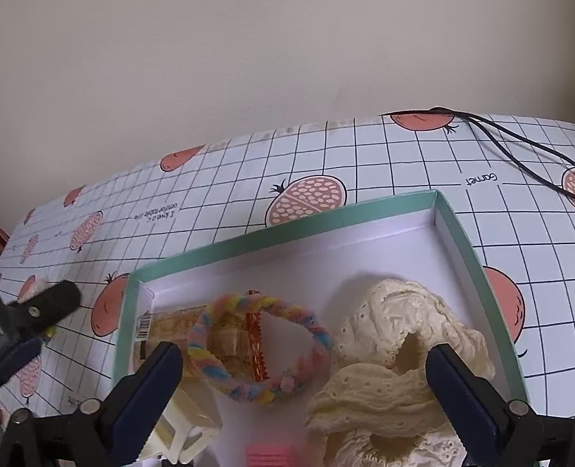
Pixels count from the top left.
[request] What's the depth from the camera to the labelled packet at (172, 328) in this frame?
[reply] 167 millimetres
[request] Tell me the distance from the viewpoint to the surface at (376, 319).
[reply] 124 millimetres
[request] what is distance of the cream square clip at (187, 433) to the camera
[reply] 120 millimetres
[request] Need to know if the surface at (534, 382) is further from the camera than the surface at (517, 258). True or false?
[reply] false
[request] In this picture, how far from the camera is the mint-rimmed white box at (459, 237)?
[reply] 146 millimetres
